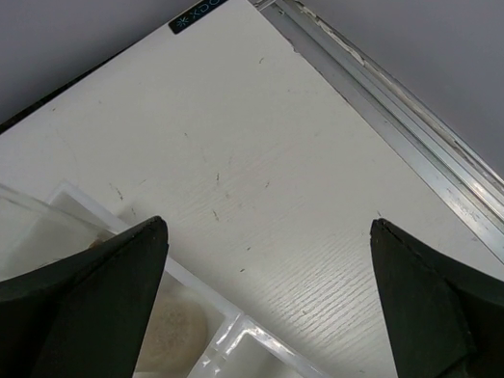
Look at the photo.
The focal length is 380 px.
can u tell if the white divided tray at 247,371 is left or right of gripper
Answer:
left
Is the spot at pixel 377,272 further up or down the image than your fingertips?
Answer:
down
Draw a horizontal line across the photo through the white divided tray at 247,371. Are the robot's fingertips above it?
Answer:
yes
